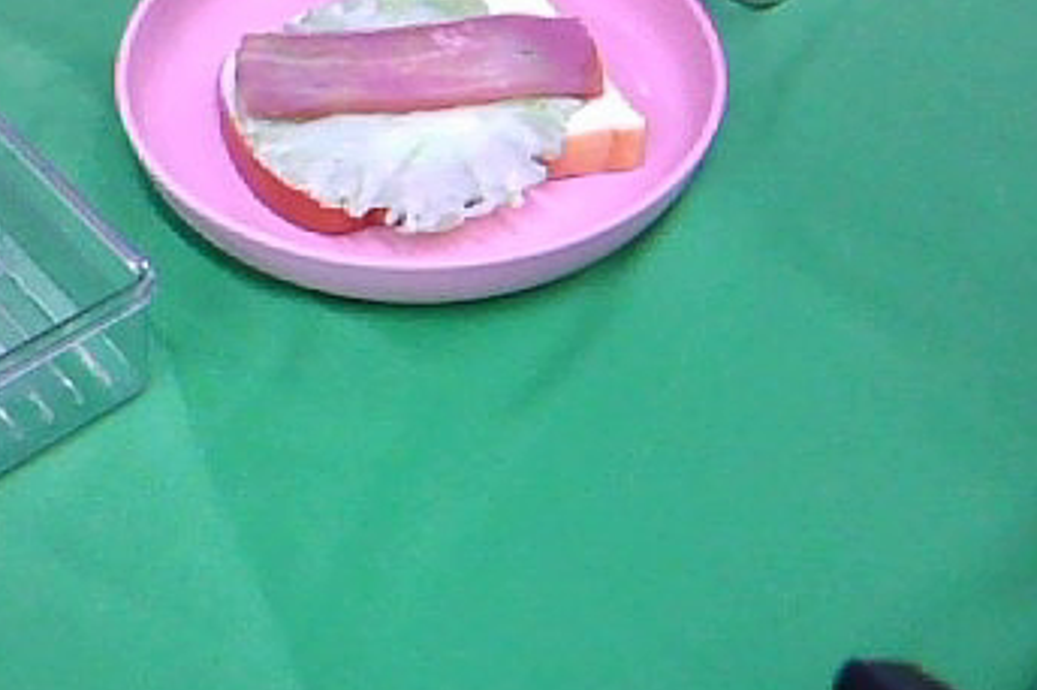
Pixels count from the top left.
### Distance of the bacon strip near (513,55) from the lens? In cm, please.
51.3

### What length does the bacon strip near (513,55) have? In cm, please.
12.6

